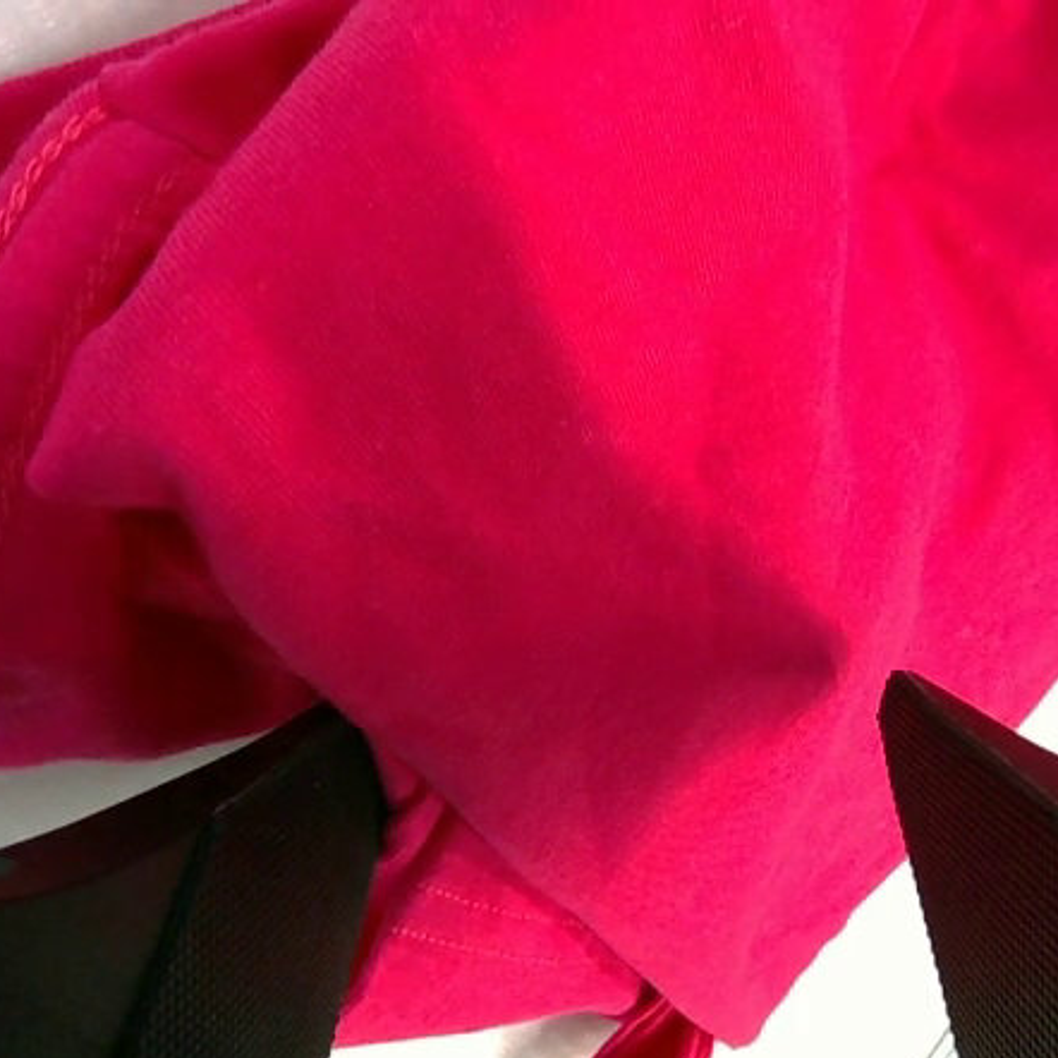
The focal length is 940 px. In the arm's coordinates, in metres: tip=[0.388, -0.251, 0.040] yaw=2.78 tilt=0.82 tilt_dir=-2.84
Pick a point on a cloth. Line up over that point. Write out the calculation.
Cloth: at (568, 388)
Spot straight below the gripper: (637, 694)
Error right in the image ≈ -0.023 m
Error up in the image ≈ 0.054 m
Image right, in the arm's axes = (cos(yaw), sin(yaw)) = (cos(2.78), sin(2.78)) = (-0.935, 0.354)
Image up, in the arm's axes = (-sin(yaw), cos(yaw)) = (-0.354, -0.935)
Move = error right × image right + error up × image up = -0.023 × (-0.935, 0.354) + 0.054 × (-0.354, -0.935) = (0.002, -0.059) m
Target = tip + move = (0.388, -0.251) + (0.002, -0.059) = (0.390, -0.310) m
Distance to move = √(0.002² + (-0.059)²) = 0.059 m
Lined up before the move (within 0.02 m)? 0.059 ≥ 0.02, so no
